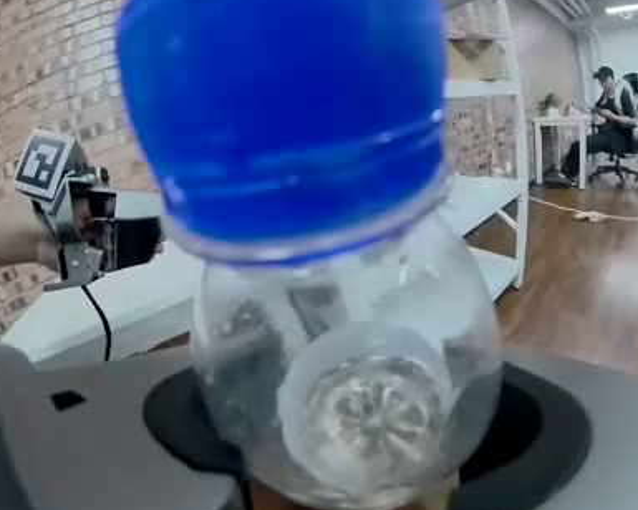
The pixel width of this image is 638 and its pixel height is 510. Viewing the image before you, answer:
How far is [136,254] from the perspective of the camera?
270mm

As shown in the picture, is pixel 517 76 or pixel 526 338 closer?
pixel 517 76

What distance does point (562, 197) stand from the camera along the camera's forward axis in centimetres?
164.6

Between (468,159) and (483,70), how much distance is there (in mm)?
1127

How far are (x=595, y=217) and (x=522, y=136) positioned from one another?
1.394m

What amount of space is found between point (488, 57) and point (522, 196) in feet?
2.089

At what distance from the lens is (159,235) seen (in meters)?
0.273

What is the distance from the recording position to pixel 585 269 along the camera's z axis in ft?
3.160

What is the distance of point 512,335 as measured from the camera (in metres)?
0.896

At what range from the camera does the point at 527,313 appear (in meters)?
0.945

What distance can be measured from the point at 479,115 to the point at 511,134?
58.9cm

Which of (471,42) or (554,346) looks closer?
(471,42)

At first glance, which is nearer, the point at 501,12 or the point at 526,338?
the point at 501,12

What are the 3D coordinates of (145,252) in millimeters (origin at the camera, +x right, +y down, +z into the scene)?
(-204, 3, 274)

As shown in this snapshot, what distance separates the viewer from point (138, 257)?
273 millimetres

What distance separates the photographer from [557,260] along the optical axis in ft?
3.658

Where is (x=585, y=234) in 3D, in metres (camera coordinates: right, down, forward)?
(1.839, -0.056, 1.167)

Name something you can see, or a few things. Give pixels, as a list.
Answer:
- bottle [328, 356]
